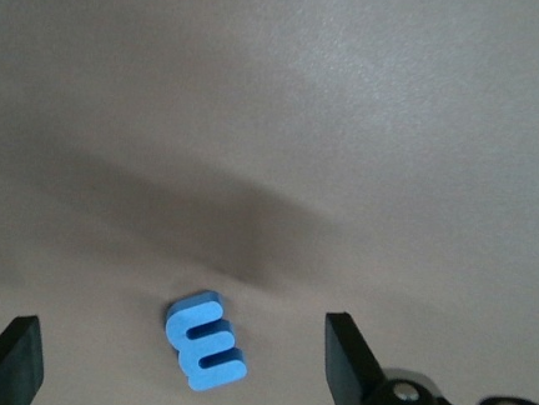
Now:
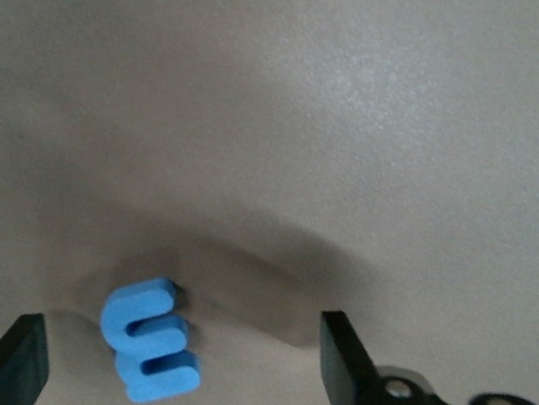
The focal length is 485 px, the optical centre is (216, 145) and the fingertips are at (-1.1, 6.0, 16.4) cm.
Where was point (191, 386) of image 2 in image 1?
[239, 375]
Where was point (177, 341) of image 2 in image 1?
[227, 341]
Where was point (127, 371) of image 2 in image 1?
[188, 367]
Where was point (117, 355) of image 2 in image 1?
[180, 354]
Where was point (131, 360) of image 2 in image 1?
[191, 358]
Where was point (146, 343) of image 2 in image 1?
[203, 344]
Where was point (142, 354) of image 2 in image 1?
[200, 352]
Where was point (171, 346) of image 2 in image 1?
[222, 345]
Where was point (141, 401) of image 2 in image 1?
[200, 389]
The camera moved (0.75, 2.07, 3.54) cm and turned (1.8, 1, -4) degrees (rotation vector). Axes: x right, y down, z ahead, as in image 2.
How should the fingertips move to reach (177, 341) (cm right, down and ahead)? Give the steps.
Same point in image 1: (227, 341)
Lens distortion: small
Corrected for the turn = (227, 341) rotated by (-1.8, -1, 4) degrees = (204, 359)
Parallax in x = 204 - 177 = 27 px
Pixels from centre = 204 - 216 = -12 px
Depth = (focal length * move right - pixels from centre * move ahead) / parallax = (485 * 0.75 - (-12) * 3.54) / 27 = (363.75 - (-42.48)) / 27 = 406.23 / 27 = 15.0 cm
Right of the camera = (x - centre x) * depth / focal length = (177 - 216) * 15.0 / 485 = -1.2 cm
Down from the camera = (y - centre y) * depth / focal length = (341 - 145) * 15.0 / 485 = 6.1 cm
Offset = (right, down, depth) - fingertips = (-1.2, 6.1, 15.0) - (-1.1, 6.0, 16.4) = (-0.1, 0.1, -1.4) cm
Is that point where the fingertips would close? yes
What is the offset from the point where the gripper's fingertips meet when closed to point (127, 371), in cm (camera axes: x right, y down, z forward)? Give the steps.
Same point in image 1: (188, 367)
Lens distortion: small
Corrected for the turn = (188, 367) rotated by (-1.8, -1, 4) degrees = (163, 383)
Parallax in x = 163 - 127 = 36 px
Pixels from centre = 163 - 216 = -53 px
Depth = (focal length * move right - pixels from centre * move ahead) / parallax = (485 * 0.75 - (-53) * 3.54) / 36 = (363.75 - (-187.62)) / 36 = 551.37 / 36 = 15.3 cm
Right of the camera = (x - centre x) * depth / focal length = (127 - 216) * 15.3 / 485 = -2.8 cm
Down from the camera = (y - centre y) * depth / focal length = (371 - 145) * 15.3 / 485 = 7.1 cm
Offset = (right, down, depth) - fingertips = (-2.8, 7.1, 15.3) - (-1.1, 6.0, 16.4) = (-1.7, 1.1, -1.1) cm
Is that point where the fingertips would close? maybe
